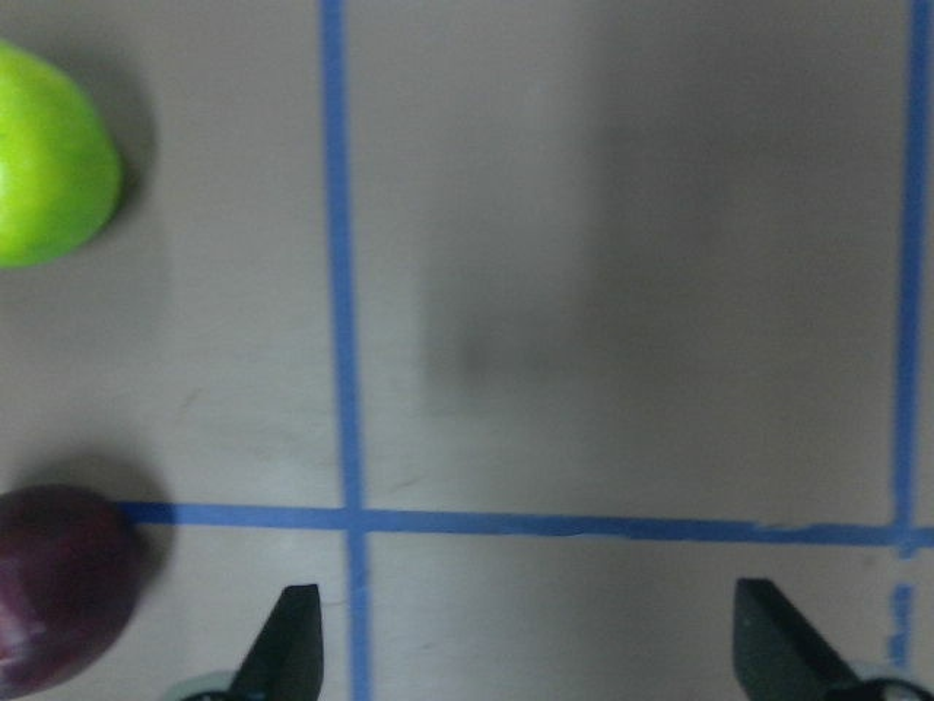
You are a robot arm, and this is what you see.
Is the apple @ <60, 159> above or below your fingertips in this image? Above.
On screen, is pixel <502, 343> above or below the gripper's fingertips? Above.
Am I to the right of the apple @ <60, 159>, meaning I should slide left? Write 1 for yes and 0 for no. 1
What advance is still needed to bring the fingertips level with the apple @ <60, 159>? 100 millimetres.
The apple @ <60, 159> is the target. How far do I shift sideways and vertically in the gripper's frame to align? Left 164 millimetres / up 118 millimetres.
